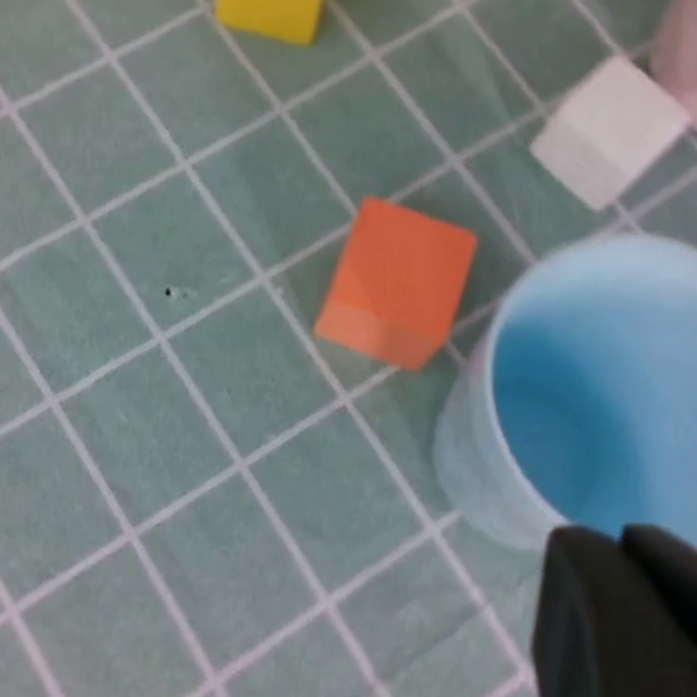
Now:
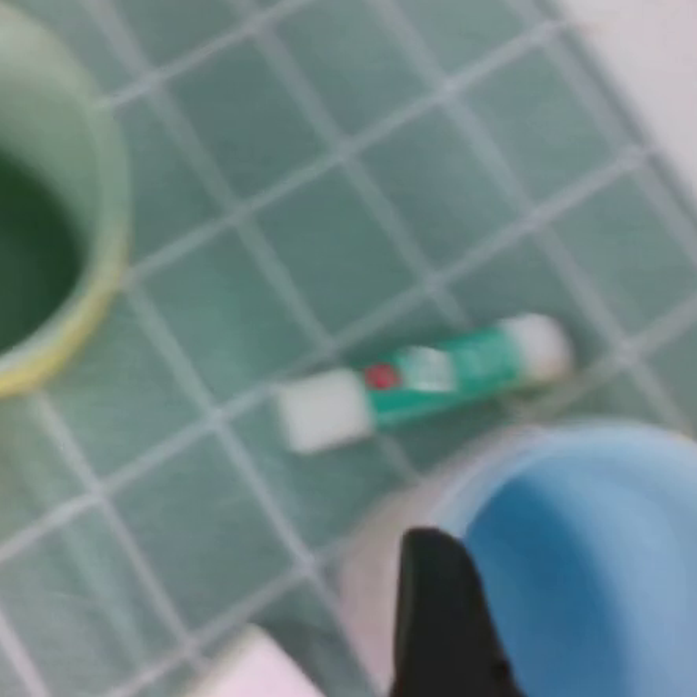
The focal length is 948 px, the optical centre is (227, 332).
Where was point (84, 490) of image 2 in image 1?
[448, 5]
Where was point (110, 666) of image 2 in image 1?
[485, 119]
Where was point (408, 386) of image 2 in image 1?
out of view
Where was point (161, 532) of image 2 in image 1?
[510, 34]
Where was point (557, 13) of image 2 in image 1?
out of view
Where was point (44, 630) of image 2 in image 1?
[432, 95]
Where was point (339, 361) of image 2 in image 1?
out of view
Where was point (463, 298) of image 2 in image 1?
out of view
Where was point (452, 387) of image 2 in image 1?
out of view
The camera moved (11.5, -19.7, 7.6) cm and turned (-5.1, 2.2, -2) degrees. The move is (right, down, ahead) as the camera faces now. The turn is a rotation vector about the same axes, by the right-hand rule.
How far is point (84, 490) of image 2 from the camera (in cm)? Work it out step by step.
Match in image 1: (448, 5)
Lens distortion: small
Without the rotation = (448, 5) rotated by (5.1, -2.2, 2) degrees = (430, -82)
Disparity in y = -82 - 490 = -572 px
Pixels from centre = -82 - 332 = -414 px
Depth = (focal length · move down - pixels from centre · move ahead) / disparity = (948 · (-19.7) - (-414) · 7.6) / (-572) = (-18675.6 - (-3146.4)) / (-572) = -15529.2 / (-572) = 27.1 cm
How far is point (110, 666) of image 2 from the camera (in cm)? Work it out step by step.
Match in image 1: (485, 119)
Lens distortion: small
Without the rotation = (485, 119) rotated by (5.1, -2.2, 2) degrees = (461, 40)
Disparity in y = 40 - 666 = -626 px
Pixels from centre = 40 - 332 = -292 px
Depth = (focal length · move down - pixels from centre · move ahead) / disparity = (948 · (-19.7) - (-292) · 7.6) / (-626) = (-18675.6 - (-2219.2)) / (-626) = -16456.4 / (-626) = 26.3 cm
